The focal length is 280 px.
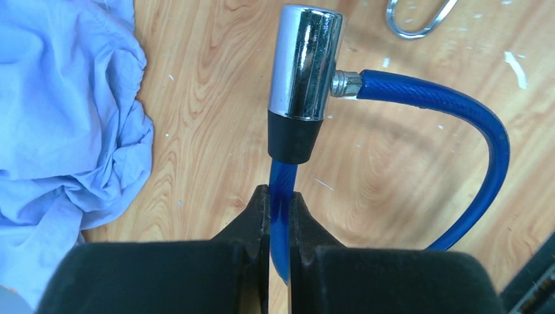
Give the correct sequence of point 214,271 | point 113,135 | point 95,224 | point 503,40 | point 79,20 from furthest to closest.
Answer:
1. point 95,224
2. point 113,135
3. point 79,20
4. point 503,40
5. point 214,271

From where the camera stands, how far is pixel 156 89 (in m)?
0.311

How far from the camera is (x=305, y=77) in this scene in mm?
101

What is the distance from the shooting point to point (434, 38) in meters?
0.245

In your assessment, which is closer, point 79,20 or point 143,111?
point 79,20

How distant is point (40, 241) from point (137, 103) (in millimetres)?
172

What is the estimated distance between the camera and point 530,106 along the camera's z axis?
244mm

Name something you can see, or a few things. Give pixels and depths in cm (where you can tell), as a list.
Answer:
- crumpled lilac cloth [59,118]: 26.3 cm
- polished chrome cylinder [307,62]: 9.9 cm
- matt black rubber collar [294,137]: 11.2 cm
- blue plastic-sheathed cable lock [451,104]
- pale wooden counter [406,196]: 28.6 cm

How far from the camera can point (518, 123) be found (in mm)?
249

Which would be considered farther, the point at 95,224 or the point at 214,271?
the point at 95,224

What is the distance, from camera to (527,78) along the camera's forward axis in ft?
0.783

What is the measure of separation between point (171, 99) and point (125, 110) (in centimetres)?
5.2

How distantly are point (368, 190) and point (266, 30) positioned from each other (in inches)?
7.45

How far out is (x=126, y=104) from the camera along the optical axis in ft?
1.013

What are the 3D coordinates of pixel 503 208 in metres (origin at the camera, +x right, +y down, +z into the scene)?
(0.213, 0.047, 0.269)

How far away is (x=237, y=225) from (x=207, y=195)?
25.0cm

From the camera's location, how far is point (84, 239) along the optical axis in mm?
375

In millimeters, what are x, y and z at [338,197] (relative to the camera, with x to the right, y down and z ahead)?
(60, 40, 301)
